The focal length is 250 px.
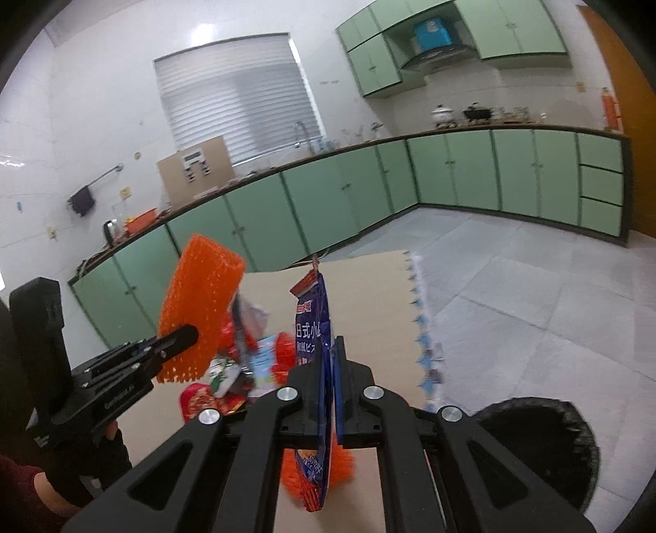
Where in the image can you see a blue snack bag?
[307,326]

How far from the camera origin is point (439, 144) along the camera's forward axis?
1.887m

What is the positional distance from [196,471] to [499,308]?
120.6cm

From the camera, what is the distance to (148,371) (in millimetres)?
124

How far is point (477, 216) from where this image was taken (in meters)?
1.868

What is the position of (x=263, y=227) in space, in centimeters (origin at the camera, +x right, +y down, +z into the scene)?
(-46.4, -37.4, 173.6)

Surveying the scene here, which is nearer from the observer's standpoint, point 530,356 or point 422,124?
point 530,356

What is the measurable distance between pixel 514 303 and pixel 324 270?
93.5cm

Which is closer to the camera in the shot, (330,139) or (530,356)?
(530,356)

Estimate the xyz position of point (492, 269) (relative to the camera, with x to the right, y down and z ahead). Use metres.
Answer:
(0.915, -0.057, 1.191)

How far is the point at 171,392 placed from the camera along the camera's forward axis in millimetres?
360

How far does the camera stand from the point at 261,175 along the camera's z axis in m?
1.621

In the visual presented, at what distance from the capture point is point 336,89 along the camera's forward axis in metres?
2.203

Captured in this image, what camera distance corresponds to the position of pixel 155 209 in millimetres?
1344

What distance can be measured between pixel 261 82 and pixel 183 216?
157.4cm

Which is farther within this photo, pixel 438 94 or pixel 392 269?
pixel 438 94

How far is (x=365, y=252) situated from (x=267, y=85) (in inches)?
74.22

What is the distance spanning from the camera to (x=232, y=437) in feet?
0.205

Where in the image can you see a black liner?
(545, 443)
